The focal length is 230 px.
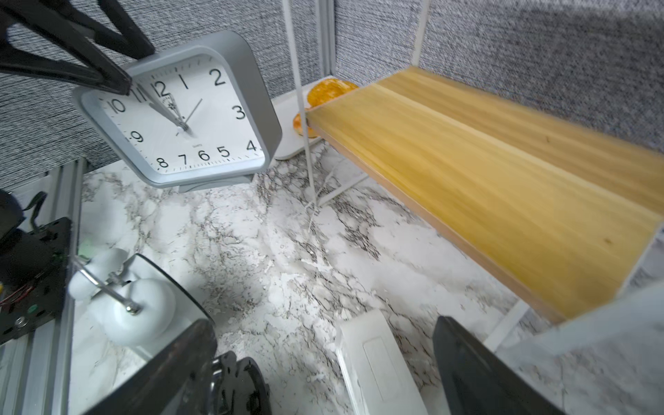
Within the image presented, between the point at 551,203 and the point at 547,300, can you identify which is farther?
the point at 551,203

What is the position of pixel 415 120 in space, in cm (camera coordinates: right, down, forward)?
(10.3, -8.5, 26.1)

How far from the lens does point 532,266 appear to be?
148 mm

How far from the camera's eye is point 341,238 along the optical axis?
366 mm

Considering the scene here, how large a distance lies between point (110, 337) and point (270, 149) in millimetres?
195

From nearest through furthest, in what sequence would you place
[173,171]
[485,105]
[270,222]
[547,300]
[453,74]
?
1. [547,300]
2. [173,171]
3. [485,105]
4. [270,222]
5. [453,74]

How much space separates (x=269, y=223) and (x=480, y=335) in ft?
1.059

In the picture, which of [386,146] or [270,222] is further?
[270,222]

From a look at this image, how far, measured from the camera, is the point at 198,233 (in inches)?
15.79

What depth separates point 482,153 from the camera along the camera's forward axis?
21.6 centimetres

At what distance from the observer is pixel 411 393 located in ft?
0.565

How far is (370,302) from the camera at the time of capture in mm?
301

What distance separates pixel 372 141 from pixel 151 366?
0.230 metres

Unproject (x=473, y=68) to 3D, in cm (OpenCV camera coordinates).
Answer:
(28.4, -23.5, 44.0)

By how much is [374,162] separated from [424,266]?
0.593 feet

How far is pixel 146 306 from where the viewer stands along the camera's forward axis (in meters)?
0.195

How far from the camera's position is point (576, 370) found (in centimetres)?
23.8
